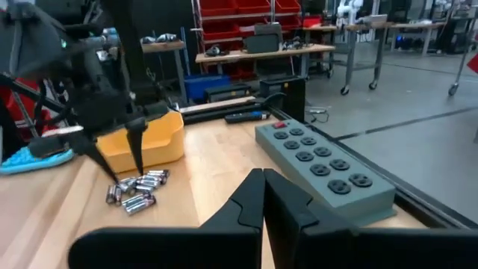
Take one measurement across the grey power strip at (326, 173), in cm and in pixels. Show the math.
Real size: about 32.3 cm
Opposite edges: (258, 126), (390, 216)
Size in pixels = sqrt((390 - 258)^2 + (216 - 126)^2) = 160 px
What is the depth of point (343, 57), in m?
4.14
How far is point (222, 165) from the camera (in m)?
0.52
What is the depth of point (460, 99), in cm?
290.1
